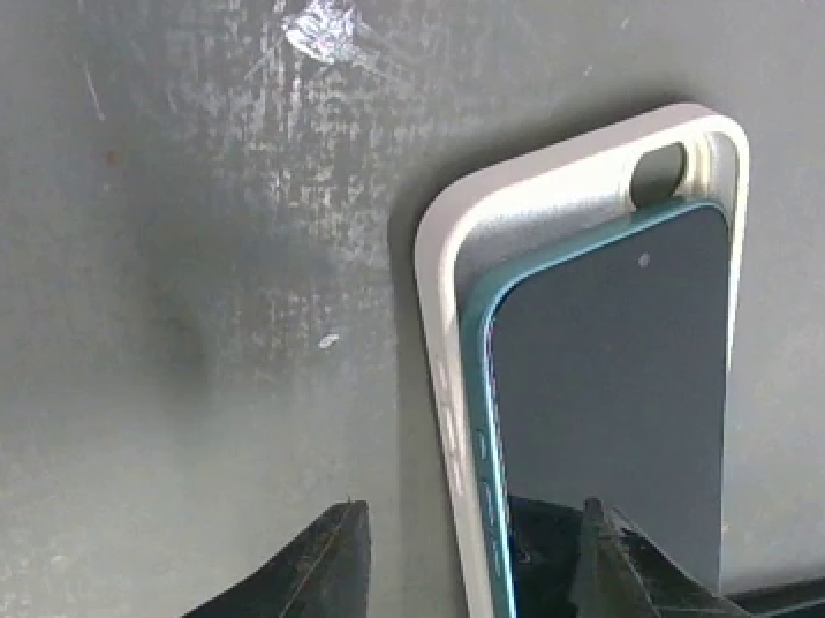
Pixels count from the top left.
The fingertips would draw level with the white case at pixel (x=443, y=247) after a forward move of 4.6 cm.
